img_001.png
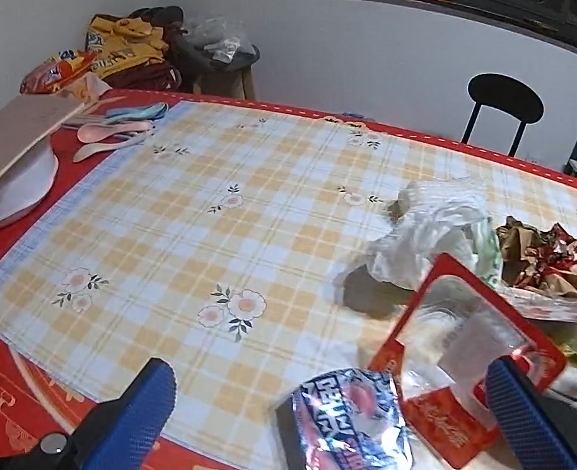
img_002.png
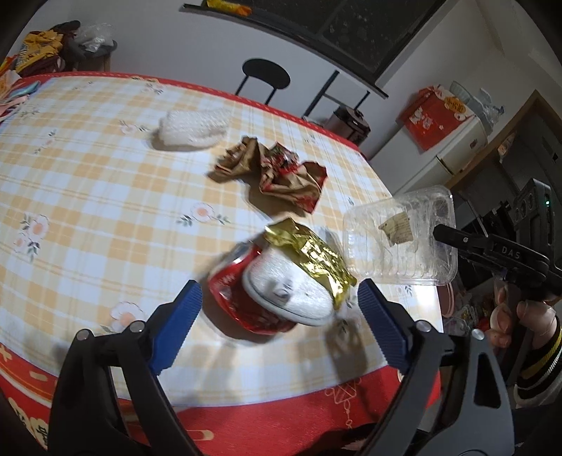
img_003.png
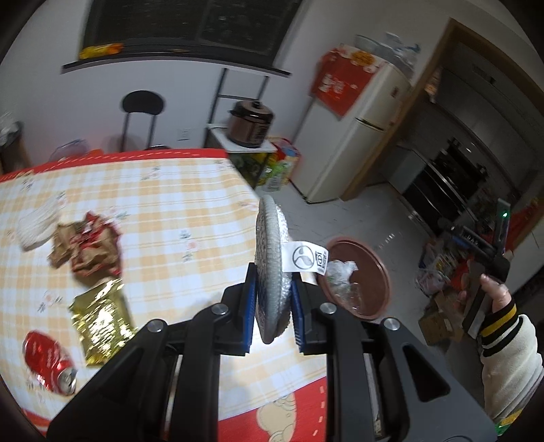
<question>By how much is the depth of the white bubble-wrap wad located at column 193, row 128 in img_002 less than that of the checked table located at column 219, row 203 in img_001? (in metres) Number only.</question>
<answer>0.229</answer>
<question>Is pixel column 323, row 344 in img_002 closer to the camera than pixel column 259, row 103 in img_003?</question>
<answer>yes</answer>
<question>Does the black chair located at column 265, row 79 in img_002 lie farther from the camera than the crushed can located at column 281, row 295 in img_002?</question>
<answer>yes</answer>
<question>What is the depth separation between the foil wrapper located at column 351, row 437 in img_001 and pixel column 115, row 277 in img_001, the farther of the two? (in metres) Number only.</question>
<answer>0.149</answer>
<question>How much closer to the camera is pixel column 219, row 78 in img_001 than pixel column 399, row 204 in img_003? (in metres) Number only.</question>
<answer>1.363</answer>
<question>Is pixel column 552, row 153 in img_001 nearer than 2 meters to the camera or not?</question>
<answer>yes</answer>
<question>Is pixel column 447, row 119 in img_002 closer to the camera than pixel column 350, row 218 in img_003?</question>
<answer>yes</answer>
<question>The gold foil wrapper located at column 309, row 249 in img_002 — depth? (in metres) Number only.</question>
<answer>0.233</answer>
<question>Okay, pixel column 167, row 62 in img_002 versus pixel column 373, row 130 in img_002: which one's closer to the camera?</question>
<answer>pixel column 167, row 62 in img_002</answer>
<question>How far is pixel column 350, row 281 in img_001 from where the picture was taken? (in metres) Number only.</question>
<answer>0.419</answer>
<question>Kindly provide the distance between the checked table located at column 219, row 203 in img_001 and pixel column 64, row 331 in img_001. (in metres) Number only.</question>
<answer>0.260</answer>
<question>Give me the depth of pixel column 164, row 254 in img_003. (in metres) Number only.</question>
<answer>0.338</answer>
